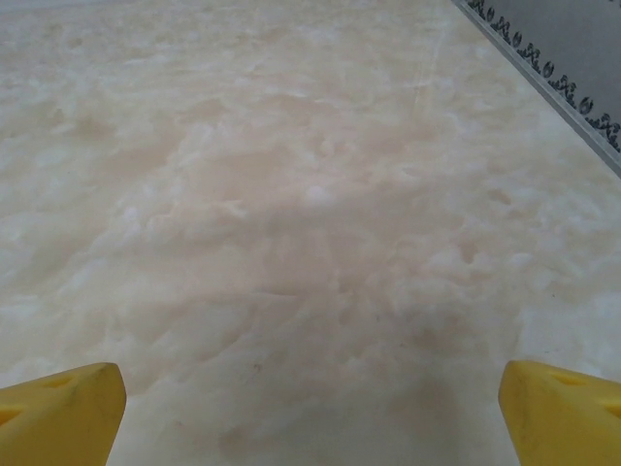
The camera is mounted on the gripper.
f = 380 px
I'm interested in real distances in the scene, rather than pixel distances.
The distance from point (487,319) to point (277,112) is 19.9 centimeters.
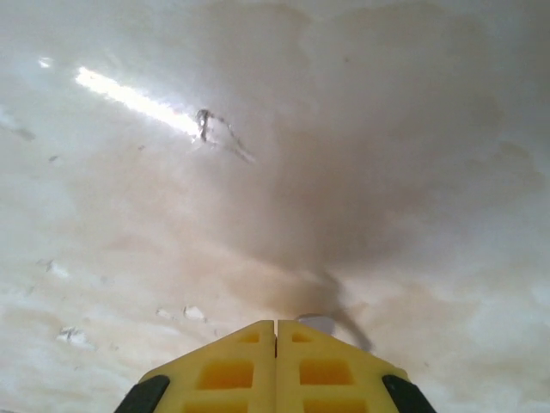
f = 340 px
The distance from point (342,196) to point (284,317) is 5.6 centimeters.
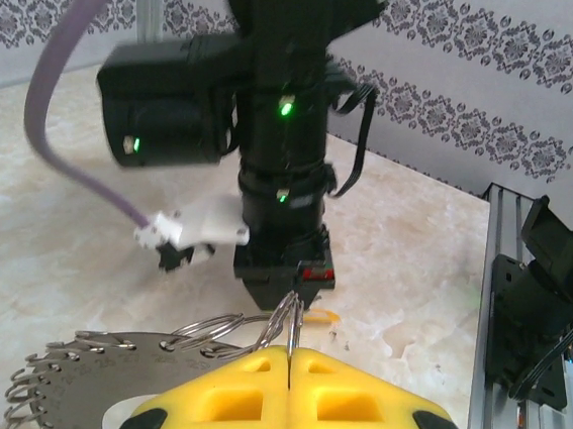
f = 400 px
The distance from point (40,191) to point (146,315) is 20.4 centimeters.
